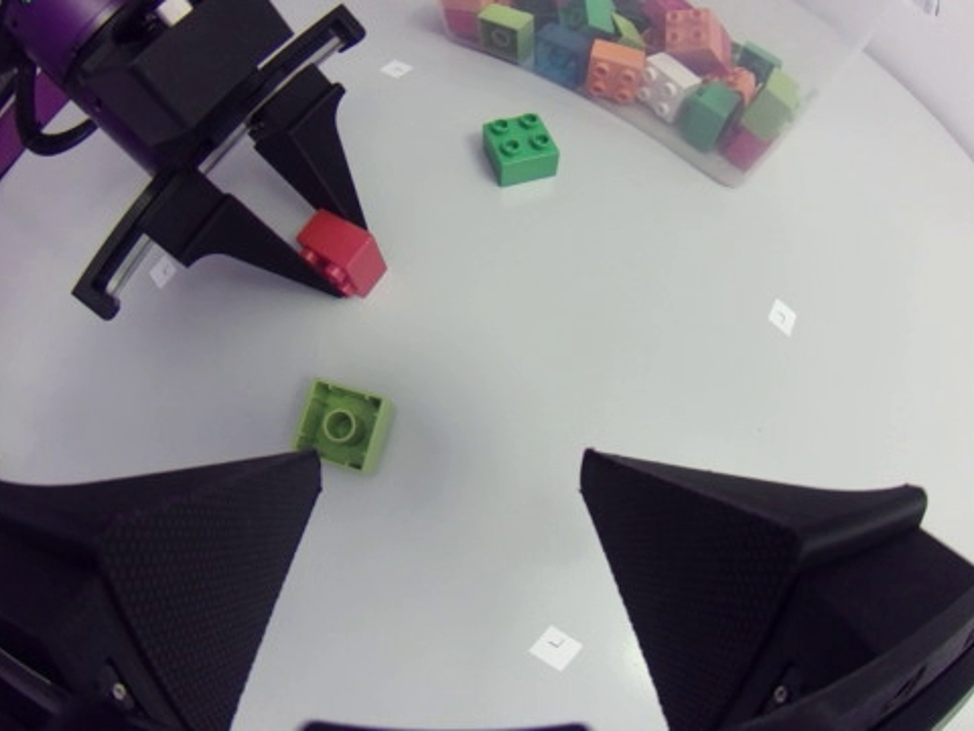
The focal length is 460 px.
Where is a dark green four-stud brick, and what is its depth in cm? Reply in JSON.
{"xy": [520, 147], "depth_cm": 21.2}
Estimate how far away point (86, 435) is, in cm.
20.1
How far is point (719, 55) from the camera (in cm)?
15.3
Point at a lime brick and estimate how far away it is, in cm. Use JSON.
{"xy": [348, 425], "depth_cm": 18.7}
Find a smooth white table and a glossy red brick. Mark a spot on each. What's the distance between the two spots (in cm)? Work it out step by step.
Smooth white table: at (678, 409), depth ≈ 18.9 cm
Glossy red brick: at (343, 252), depth ≈ 19.0 cm
Gap across the image ≈ 16.2 cm
Depth gap = 19.0 − 18.9 = 0.1 cm
Distance = √(gap across the image² + depth gap²) = √(16.2² + 0.1²) = 16.2 cm
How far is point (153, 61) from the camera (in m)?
0.074
